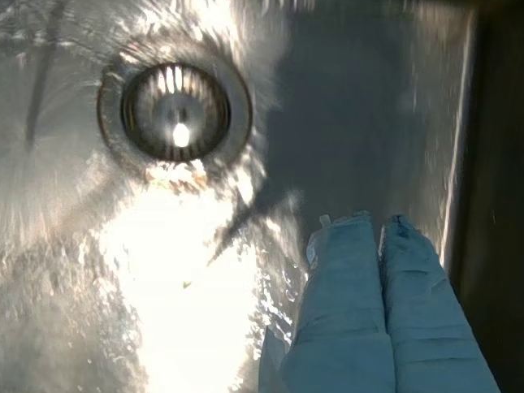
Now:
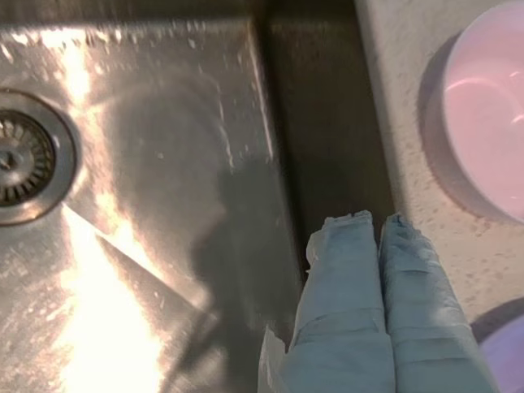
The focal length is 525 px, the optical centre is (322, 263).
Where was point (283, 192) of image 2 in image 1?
[451, 216]
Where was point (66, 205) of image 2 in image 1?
[227, 173]
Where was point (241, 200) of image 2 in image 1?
[405, 213]
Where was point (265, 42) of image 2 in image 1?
[484, 37]
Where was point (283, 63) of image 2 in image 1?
[504, 85]
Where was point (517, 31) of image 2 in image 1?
out of view
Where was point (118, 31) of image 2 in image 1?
out of view
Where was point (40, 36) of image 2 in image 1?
out of view
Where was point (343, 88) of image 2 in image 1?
out of view
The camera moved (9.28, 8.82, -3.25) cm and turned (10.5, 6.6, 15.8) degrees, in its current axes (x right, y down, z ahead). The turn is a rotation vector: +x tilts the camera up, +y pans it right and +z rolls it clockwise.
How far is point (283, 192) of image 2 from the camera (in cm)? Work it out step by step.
Same point in image 1: (451, 216)
Lens distortion: small
With the camera's turn undone = (451, 216) rotated by (-10.5, -6.6, -15.8) degrees = (384, 287)
Parallax in x = 384 − 283 = 101 px
Pixels from centre = 384 − 322 = 62 px
Depth = (focal length × move right − pixels from centre × move ahead) / parallax = (525 × 9.28 − 62 × (-3.25)) / 101 = (4872 − (-201.5)) / 101 = 5073.5 / 101 = 50.2 cm
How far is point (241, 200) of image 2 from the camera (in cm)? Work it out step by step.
Same point in image 1: (405, 213)
Lens distortion: small
With the camera's turn undone = (405, 213) rotated by (-10.5, -6.6, -15.8) degrees = (341, 296)
Parallax in x = 341 − 241 = 100 px
Pixels from centre = 341 − 322 = 19 px
Depth = (focal length × move right − pixels from centre × move ahead) / parallax = (525 × 9.28 − 19 × (-3.25)) / 100 = (4872 − (-61.75)) / 100 = 4933.75 / 100 = 49.3 cm
